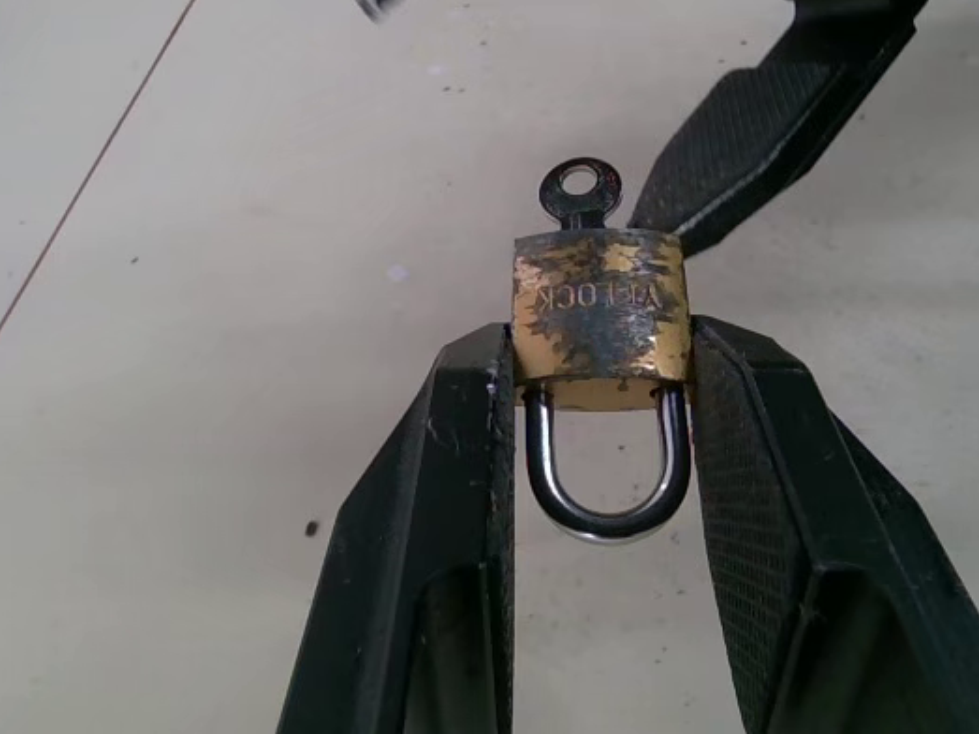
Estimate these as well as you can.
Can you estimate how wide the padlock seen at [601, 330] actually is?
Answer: 2 centimeters
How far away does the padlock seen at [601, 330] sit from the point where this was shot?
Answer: 9 centimeters
